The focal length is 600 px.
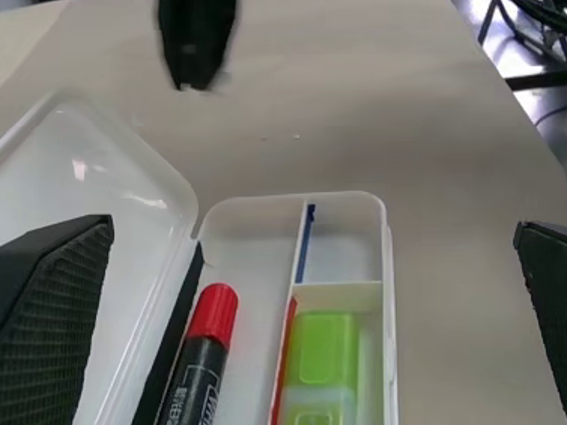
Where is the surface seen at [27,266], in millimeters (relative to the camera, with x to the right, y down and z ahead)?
(-32, 7, 73)

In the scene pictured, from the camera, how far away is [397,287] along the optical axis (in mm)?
252

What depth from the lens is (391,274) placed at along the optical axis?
25.1cm

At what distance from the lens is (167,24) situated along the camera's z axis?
0.951 ft

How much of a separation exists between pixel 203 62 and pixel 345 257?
0.120 m

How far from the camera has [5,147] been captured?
0.216 m

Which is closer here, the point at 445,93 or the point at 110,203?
the point at 110,203

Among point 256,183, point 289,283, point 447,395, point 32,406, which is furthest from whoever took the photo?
point 256,183

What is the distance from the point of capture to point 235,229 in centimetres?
29.1

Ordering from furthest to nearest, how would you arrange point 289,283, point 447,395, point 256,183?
point 256,183, point 289,283, point 447,395

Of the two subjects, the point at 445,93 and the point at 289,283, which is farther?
the point at 445,93

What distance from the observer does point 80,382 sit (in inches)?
3.46

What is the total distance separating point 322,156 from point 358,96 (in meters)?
0.070

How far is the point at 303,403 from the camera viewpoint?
19.7 centimetres

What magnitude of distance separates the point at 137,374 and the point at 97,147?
102 millimetres

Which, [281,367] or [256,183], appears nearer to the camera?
[281,367]

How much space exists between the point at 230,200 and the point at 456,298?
4.54 inches

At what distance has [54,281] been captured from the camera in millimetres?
77

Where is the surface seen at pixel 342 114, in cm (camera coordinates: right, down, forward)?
(3.6, -6.1, 37.1)

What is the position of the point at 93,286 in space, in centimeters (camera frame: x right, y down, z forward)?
(-3.0, 1.2, 9.4)

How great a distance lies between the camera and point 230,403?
22.0 cm

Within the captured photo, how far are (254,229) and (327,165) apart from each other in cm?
6.5

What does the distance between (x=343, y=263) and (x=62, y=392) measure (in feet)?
0.638
